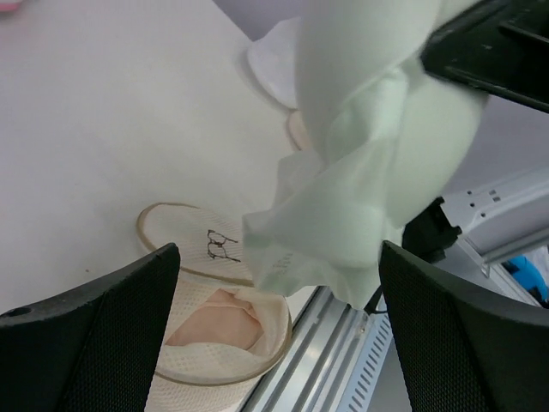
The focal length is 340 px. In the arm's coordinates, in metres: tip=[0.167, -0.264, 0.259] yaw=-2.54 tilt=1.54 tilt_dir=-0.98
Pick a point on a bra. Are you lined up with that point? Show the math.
Bra: pixel (214, 322)
Where the gripper would land if lowered straight down: (172, 344)
Error right in the picture ≈ 0.054 m
Error up in the picture ≈ 0.044 m
Picture right, in the arm's axes = (cos(yaw), sin(yaw)) = (cos(-2.54), sin(-2.54)) = (-0.824, -0.566)
Picture up, in the arm's axes = (-sin(yaw), cos(yaw)) = (0.566, -0.824)
Move = error right × picture right + error up × picture up = 0.054 × (-0.824, -0.566) + 0.044 × (0.566, -0.824) = (-0.020, -0.067) m
New position = tip + move = (0.167, -0.264) + (-0.020, -0.067) = (0.147, -0.331) m
Length of the move = √((-0.020)² + (-0.067)²) = 0.070 m
Lined up (within 0.02 m)? 0.070 ≥ 0.02, so no
